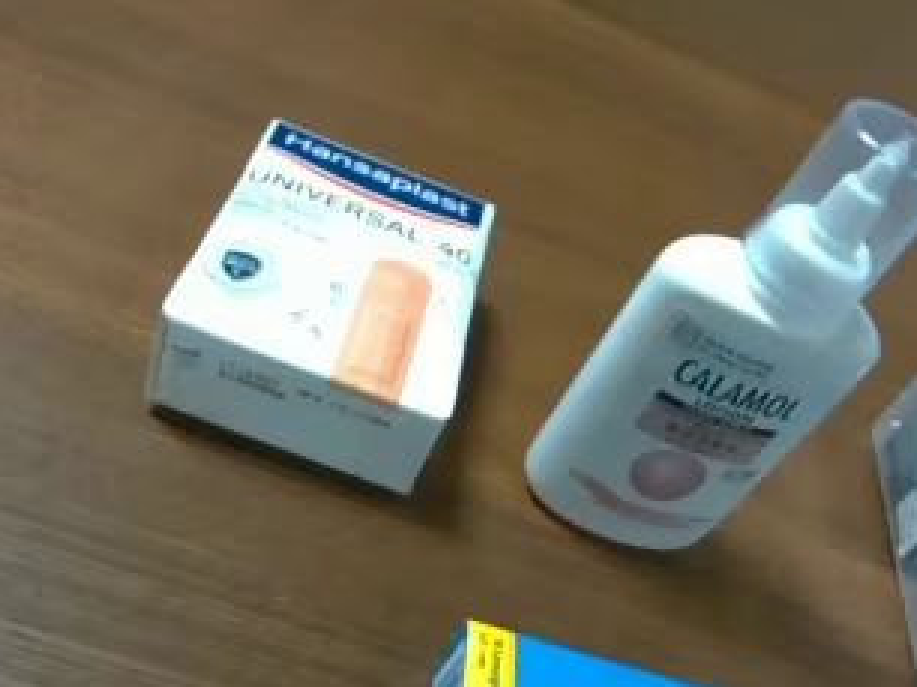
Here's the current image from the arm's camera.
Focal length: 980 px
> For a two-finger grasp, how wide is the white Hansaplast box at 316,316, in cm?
7.8 cm
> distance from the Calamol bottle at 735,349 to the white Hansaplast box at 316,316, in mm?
109 mm
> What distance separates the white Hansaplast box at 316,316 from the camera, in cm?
26.3 cm
